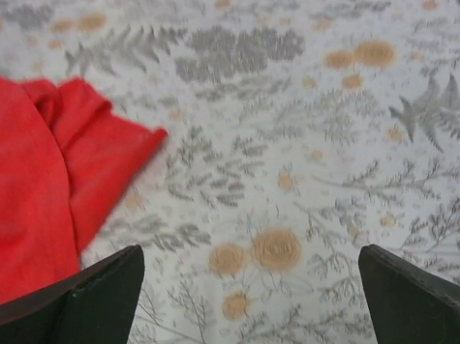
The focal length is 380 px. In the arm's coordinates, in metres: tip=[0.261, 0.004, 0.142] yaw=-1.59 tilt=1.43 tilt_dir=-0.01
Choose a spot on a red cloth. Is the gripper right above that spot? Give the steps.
Red cloth: at (40, 161)
Spot straight below the gripper: (268, 338)
Offset right in the image ≈ -0.211 m
Offset up in the image ≈ 0.161 m
Image right, in the arm's axes = (cos(yaw), sin(yaw)) = (cos(-1.59), sin(-1.59)) = (-0.019, -1.000)
Image up, in the arm's axes = (-sin(yaw), cos(yaw)) = (1.000, -0.019)
Move = offset right × image right + offset up × image up = -0.211 × (-0.019, -1.000) + 0.161 × (1.000, -0.019) = (0.165, 0.208) m
New position = tip + move = (0.261, 0.004) + (0.165, 0.208) = (0.426, 0.212) m
Length of the move = √(0.165² + 0.208²) = 0.265 m
Lined up (within 0.02 m)? 0.265 ≥ 0.02, so no
